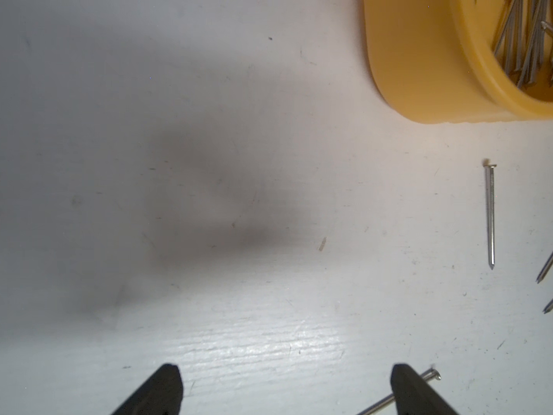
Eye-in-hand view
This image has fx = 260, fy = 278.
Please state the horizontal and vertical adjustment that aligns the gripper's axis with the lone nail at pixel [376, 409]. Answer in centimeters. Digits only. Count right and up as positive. [5.9, -9.4]
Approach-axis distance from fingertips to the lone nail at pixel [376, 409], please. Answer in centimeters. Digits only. 4.3
